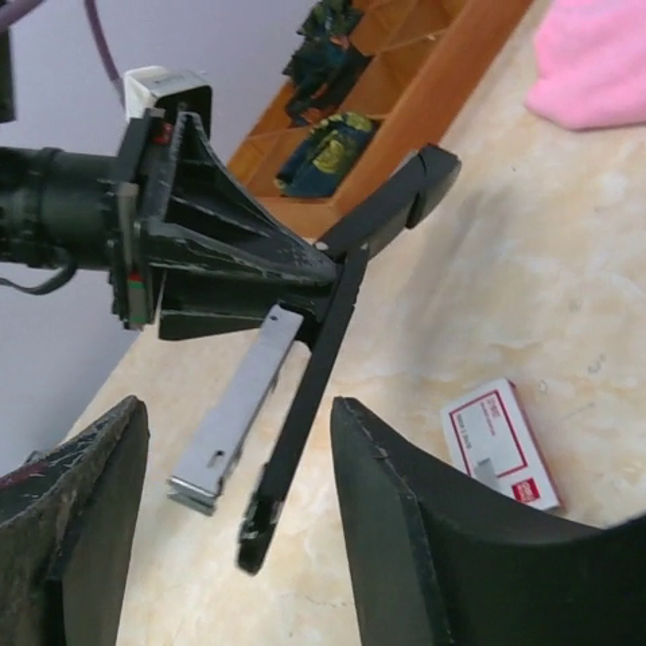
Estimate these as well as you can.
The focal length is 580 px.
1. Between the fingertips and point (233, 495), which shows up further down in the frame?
point (233, 495)
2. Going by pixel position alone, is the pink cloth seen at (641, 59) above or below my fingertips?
above
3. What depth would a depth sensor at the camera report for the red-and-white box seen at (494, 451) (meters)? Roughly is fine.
~0.26 m
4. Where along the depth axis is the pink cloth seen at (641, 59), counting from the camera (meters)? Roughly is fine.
~0.31 m
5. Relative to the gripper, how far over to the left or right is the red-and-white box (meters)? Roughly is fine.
0.11 m right
